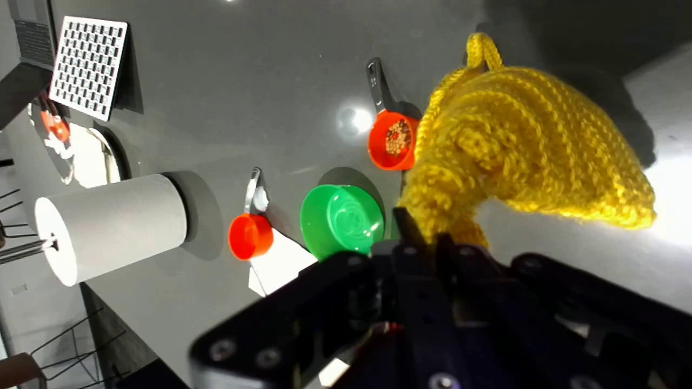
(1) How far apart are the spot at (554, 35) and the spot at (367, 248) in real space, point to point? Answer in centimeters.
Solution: About 32.5 centimeters.
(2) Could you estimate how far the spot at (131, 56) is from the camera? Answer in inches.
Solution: About 31.7 inches.
